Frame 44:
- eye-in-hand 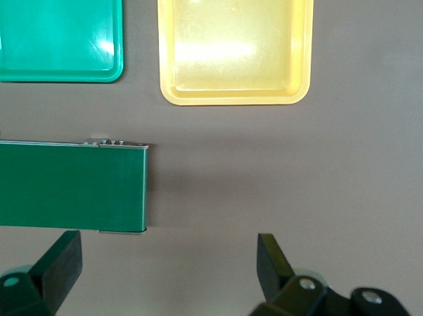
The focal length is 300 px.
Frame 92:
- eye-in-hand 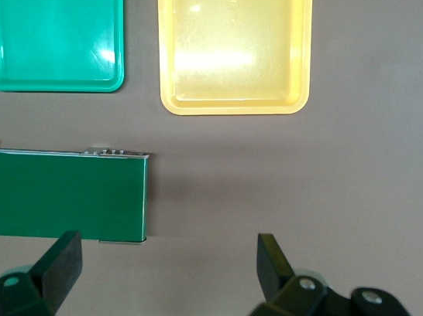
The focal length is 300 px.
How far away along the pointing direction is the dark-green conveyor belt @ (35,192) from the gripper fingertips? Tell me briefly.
34.1 cm.
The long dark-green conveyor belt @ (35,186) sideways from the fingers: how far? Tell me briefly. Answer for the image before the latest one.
25.4 cm to the left.
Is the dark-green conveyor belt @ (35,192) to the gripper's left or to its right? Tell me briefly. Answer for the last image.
Left, as far as I can tell.
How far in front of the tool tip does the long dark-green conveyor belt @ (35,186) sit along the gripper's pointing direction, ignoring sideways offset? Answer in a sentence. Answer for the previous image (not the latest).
The long dark-green conveyor belt @ (35,186) is 34.3 cm ahead.
